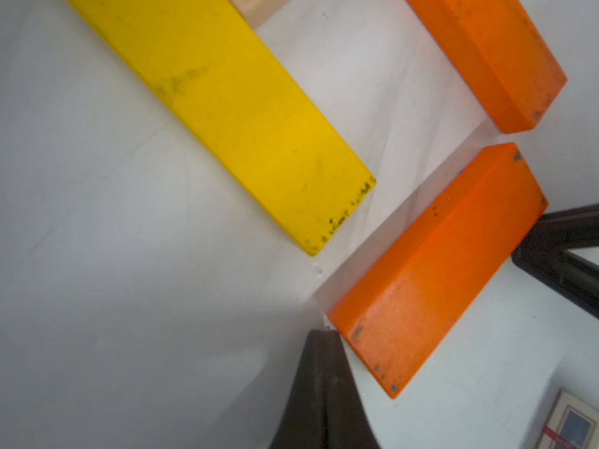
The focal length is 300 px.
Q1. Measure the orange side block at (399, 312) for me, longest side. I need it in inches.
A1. ~3.3 inches

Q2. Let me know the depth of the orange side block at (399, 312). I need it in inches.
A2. ~3.6 inches

